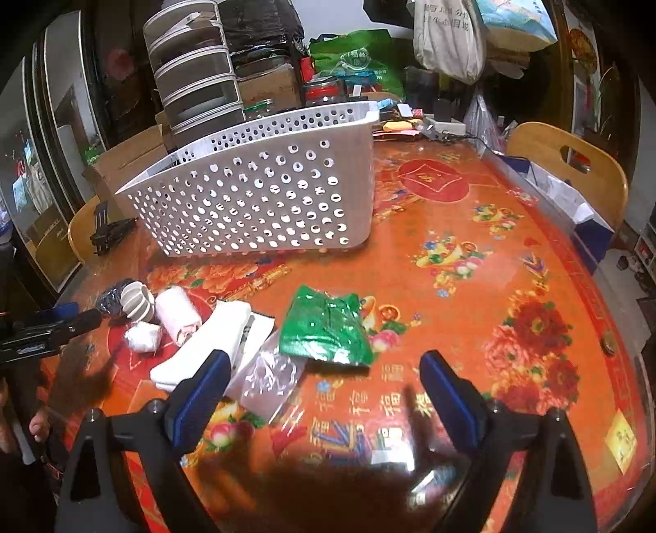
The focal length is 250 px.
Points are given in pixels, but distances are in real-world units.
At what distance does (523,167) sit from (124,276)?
86.3cm

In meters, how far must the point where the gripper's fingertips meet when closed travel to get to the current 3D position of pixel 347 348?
0.02

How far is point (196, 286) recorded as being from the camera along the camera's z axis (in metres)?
0.25

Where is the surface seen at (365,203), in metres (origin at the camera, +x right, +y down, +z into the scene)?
(0.033, -0.066, 0.203)

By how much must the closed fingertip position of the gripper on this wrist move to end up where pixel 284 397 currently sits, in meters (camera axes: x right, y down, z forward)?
(-0.025, 0.032, 0.007)

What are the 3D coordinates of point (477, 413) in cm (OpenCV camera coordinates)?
(5.0, 4.3, 6.3)

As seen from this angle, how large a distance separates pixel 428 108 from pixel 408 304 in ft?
3.60

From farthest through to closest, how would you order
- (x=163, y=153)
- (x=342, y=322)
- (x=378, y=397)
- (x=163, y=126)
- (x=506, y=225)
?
(x=163, y=126)
(x=163, y=153)
(x=506, y=225)
(x=342, y=322)
(x=378, y=397)

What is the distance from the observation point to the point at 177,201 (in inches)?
8.11

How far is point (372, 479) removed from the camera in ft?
0.35

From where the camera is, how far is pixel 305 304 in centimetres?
17.1

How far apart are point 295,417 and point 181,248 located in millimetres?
236

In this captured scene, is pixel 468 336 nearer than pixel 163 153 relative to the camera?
Yes

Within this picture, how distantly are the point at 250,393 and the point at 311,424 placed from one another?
4.2 cm

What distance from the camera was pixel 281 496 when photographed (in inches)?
4.10

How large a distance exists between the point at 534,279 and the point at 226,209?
0.29m

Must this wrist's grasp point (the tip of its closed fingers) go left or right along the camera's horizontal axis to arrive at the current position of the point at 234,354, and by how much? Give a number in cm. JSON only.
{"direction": "left", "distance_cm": 6.1}

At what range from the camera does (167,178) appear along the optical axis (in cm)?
18.3

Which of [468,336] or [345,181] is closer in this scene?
[468,336]

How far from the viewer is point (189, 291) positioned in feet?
0.81

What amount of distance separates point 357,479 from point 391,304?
12.8cm

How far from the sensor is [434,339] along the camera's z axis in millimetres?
162

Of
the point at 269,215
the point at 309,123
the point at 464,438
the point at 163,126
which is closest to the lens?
the point at 464,438

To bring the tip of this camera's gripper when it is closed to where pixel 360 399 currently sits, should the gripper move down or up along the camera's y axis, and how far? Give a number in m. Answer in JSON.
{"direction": "down", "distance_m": 0.036}

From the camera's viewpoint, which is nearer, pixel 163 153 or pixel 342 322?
pixel 342 322

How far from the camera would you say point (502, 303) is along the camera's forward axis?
0.17m

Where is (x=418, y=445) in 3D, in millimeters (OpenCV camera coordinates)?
(53, 93, 114)
